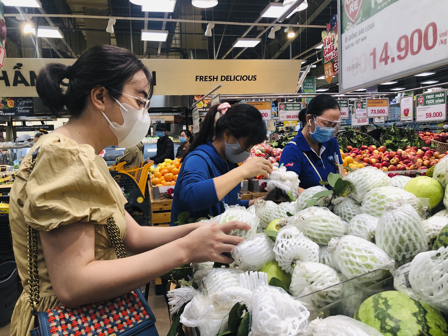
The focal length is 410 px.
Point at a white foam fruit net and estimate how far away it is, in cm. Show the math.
Position in the image: (359, 258)
Edges: (328, 245), (390, 269)
Size in the image = √((390 - 328)² + (269 - 245)²) = 66 px
Actual size ≈ 13.2 cm
Depth = focal length · actual size / size in the image = 410 · 13.2 / 66 = 82.0 cm
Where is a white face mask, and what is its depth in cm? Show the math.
Position in the image: (130, 125)
Edges: (124, 146), (135, 108)
Size in the image = √((135 - 124)² + (146 - 108)²) = 40 px
Actual size ≈ 11.2 cm
Depth = focal length · actual size / size in the image = 410 · 11.2 / 40 = 114.8 cm
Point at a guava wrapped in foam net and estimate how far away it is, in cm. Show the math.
Position in the image: (400, 231)
Edges: (393, 202), (407, 257)
Size in the image = √((407 - 393)² + (257 - 202)²) = 57 px
Actual size ≈ 11.4 cm
Depth = focal length · actual size / size in the image = 410 · 11.4 / 57 = 82.0 cm
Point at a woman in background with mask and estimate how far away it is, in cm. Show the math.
Position in the image: (219, 161)
Edges: (173, 224), (252, 106)
Size in the image = √((252 - 173)² + (224 - 106)²) = 142 px
Actual size ≈ 57.3 cm
Depth = focal length · actual size / size in the image = 410 · 57.3 / 142 = 165.4 cm
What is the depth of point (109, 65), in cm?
101.7
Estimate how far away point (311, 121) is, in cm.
222.0
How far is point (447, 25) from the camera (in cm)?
92.9
